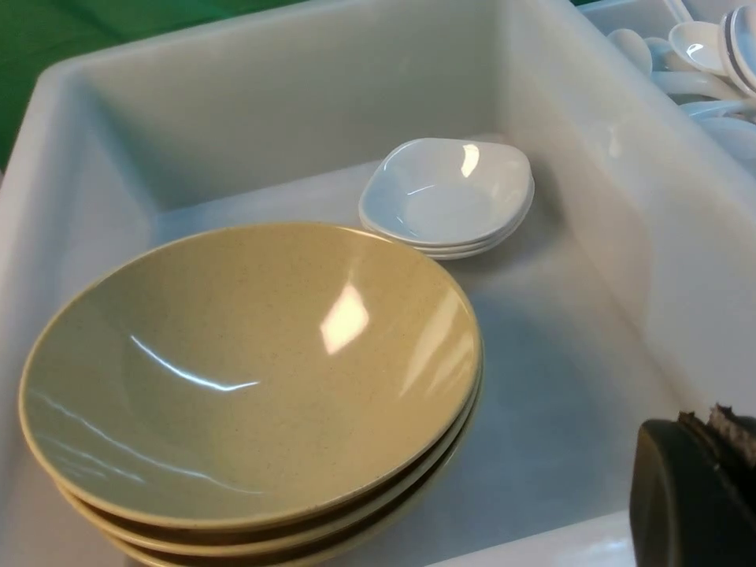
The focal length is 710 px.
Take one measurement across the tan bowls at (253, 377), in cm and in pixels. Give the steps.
True size ≈ 21.3 cm
Opposite edges: (20, 403), (480, 352)
Apparent size = √((480 - 20)² + (403 - 352)²) = 463 px
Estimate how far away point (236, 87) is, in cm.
60.2
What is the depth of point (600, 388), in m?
0.449
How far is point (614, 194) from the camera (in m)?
0.472
